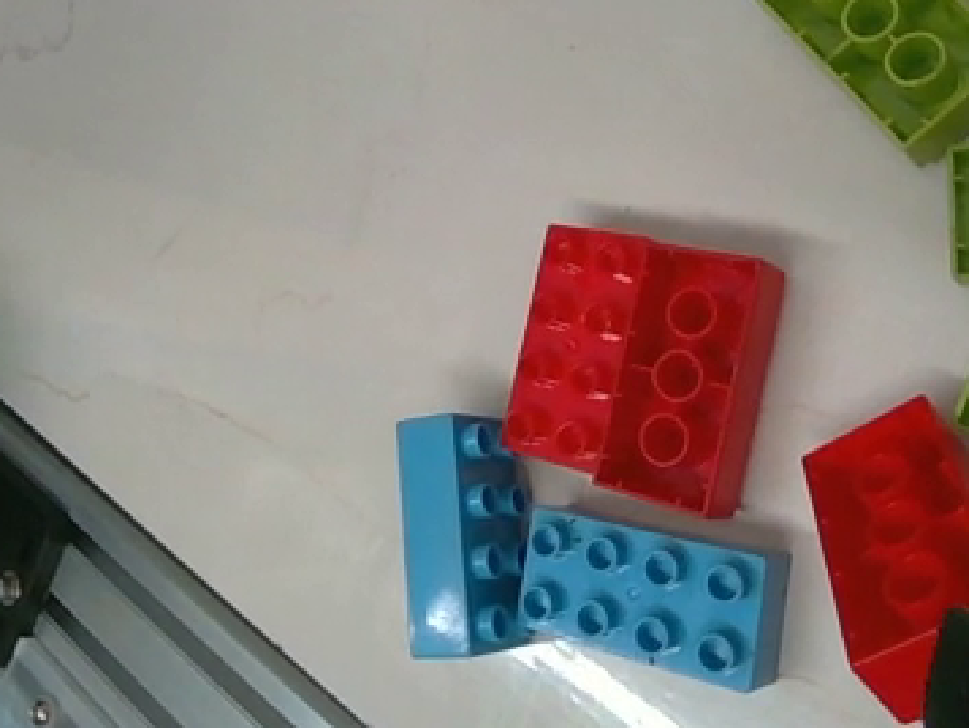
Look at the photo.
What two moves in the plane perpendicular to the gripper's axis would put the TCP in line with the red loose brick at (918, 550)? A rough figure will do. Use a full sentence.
The in-plane displacement from the gripper axis to the red loose brick at (918, 550) amounts to 9 cm to the right and 7 cm down.
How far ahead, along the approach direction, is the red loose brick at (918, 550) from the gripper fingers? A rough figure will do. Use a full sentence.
The gripper's remaining advance to be level with the red loose brick at (918, 550) is 9 cm.
